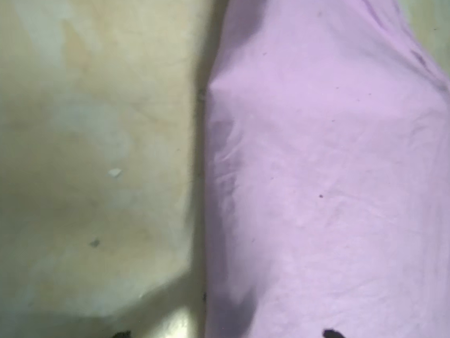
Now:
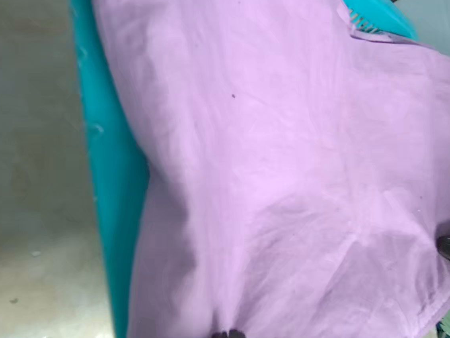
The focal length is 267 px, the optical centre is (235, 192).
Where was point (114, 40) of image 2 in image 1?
moved
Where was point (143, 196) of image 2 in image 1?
moved
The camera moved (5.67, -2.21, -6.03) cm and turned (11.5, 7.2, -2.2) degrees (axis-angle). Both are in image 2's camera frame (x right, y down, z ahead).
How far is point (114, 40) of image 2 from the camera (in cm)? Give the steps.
Same point in image 1: it moved, so can't triangulate
Depth ≈ 6.8 cm
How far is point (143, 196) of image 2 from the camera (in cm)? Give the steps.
Same point in image 1: it moved, so can't triangulate
Depth ≈ 7.8 cm
